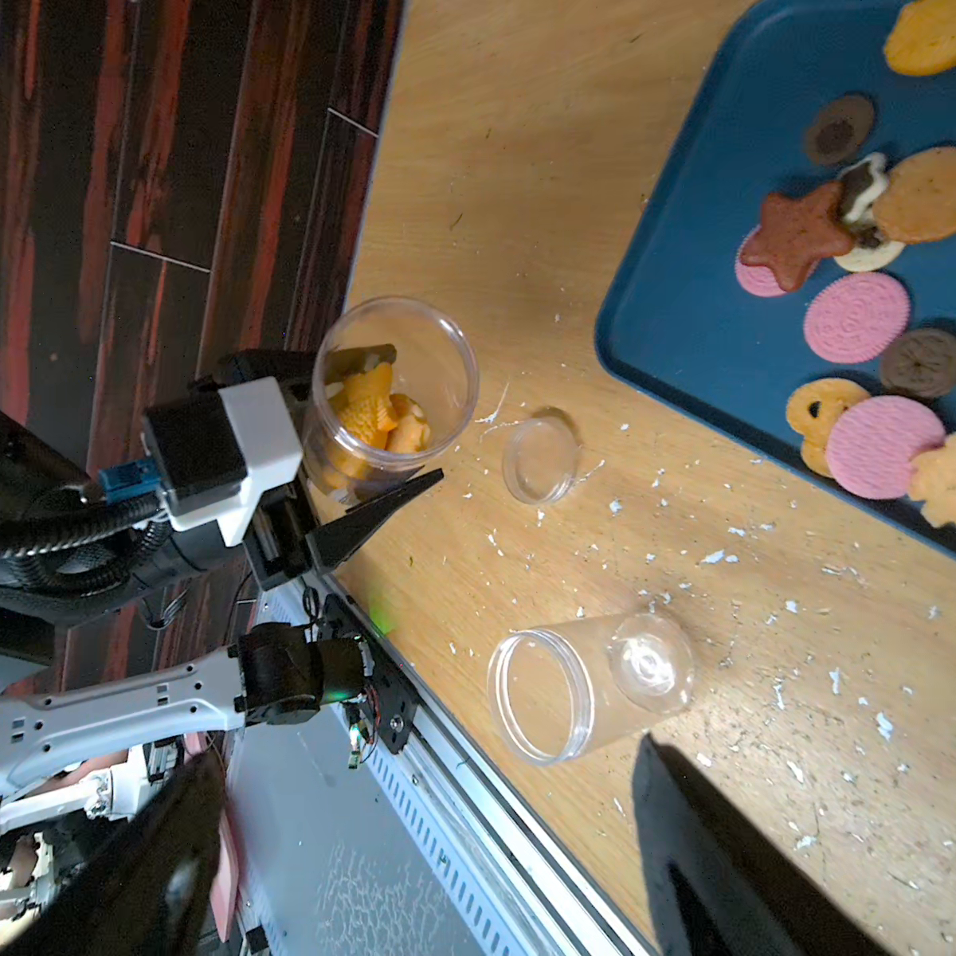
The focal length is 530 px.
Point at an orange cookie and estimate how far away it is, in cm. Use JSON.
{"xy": [939, 193], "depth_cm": 24.4}
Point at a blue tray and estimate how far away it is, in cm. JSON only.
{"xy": [732, 356], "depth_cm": 31.9}
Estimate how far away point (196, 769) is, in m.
0.093
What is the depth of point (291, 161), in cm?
69.5
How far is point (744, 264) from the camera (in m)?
0.299
